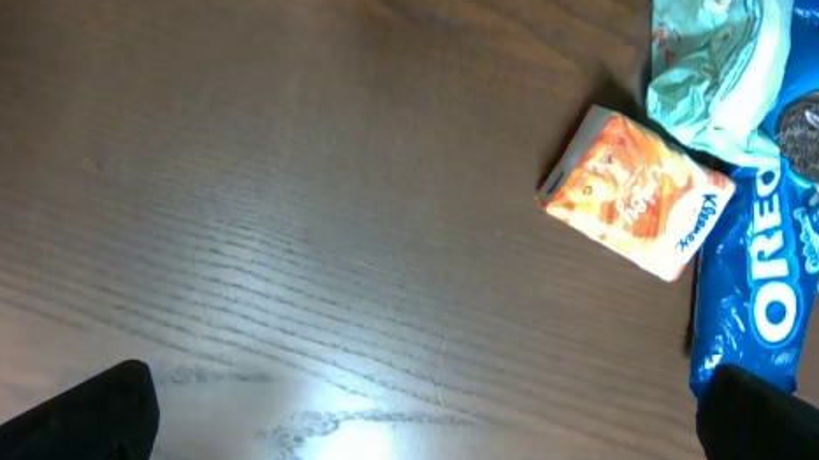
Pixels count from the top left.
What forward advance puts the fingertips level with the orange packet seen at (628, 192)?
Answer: roughly 0.153 m
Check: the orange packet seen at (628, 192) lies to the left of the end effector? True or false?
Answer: false
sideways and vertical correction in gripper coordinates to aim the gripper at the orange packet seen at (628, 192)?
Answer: right: 0.089 m / down: 0.036 m
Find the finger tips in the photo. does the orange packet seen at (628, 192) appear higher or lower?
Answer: higher
